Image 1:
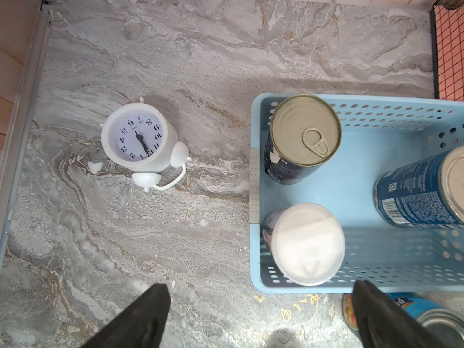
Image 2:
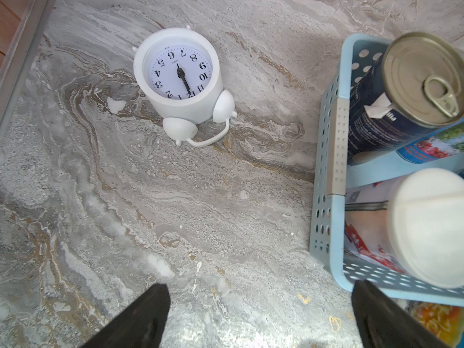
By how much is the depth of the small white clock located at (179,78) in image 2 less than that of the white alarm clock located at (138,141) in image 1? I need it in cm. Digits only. 6.0
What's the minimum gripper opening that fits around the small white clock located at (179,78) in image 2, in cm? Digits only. 7.8
